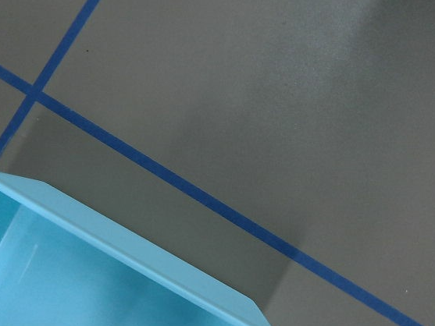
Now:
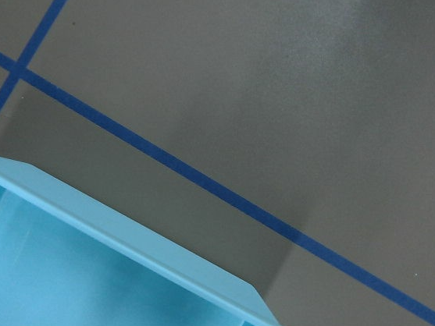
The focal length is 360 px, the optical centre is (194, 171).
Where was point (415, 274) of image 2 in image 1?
[407, 291]
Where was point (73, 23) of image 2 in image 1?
[87, 51]
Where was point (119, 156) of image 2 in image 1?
[128, 175]
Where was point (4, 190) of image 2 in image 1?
[19, 205]
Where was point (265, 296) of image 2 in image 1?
[264, 310]
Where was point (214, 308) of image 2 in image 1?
[215, 321]
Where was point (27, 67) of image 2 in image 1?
[43, 91]
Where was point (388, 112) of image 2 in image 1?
[380, 137]
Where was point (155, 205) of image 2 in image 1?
[161, 222]
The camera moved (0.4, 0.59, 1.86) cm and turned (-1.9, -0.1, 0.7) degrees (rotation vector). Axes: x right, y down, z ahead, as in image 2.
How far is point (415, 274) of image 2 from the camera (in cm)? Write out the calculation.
Same point in image 1: (407, 291)
Lens distortion: small
Without the rotation = (407, 291) rotated by (1.9, 0.1, -0.7) degrees = (407, 275)
Shift in x = 407 - 415 = -8 px, too small to triangulate
Estimated depth ≈ 28.1 cm
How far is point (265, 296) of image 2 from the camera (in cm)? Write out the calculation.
Same point in image 1: (264, 310)
Lens distortion: small
Without the rotation = (264, 310) rotated by (1.9, 0.1, -0.7) degrees = (265, 296)
Shift in x = 265 - 265 = 0 px, too small to triangulate
Estimated depth ≈ 28.8 cm
